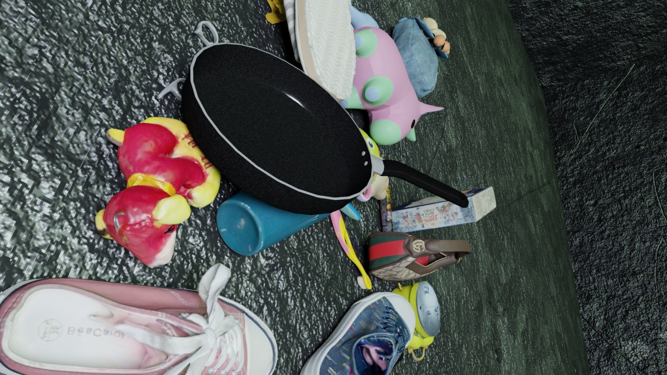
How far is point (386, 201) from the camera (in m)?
0.76
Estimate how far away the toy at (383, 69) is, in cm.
74.0
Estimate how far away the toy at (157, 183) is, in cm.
39.0
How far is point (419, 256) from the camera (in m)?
0.65
